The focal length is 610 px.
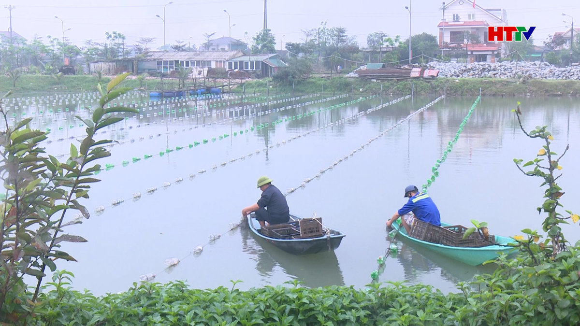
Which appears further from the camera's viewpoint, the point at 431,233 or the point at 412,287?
the point at 431,233

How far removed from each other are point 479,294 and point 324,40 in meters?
65.6

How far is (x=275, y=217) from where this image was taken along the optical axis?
8.84m

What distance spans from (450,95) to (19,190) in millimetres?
39922

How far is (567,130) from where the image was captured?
70.2ft

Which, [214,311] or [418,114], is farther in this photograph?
[418,114]

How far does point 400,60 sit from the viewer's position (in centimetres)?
5416

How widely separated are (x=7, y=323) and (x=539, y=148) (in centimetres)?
1674

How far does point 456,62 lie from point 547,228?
50387 mm

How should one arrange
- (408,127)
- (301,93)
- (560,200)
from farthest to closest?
(301,93)
(408,127)
(560,200)

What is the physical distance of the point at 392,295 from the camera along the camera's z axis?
450 cm

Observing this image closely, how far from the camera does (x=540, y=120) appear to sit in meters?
25.0

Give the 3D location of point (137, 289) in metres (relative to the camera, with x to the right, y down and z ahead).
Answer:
(-1.16, 0.96, 4.62)

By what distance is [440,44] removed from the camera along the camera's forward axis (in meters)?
59.4

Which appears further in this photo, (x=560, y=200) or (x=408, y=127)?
(x=408, y=127)

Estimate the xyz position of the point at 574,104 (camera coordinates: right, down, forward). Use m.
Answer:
(15.30, -3.15, 32.66)

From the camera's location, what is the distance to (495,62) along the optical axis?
176 feet

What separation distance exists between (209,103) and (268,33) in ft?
97.3

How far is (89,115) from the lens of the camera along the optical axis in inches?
1158

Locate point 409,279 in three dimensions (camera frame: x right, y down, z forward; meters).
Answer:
(1.49, 1.45, 7.56)

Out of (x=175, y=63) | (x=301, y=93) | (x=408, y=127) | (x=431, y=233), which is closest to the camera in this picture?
(x=431, y=233)

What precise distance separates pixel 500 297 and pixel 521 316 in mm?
208

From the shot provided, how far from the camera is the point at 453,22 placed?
60.8 m
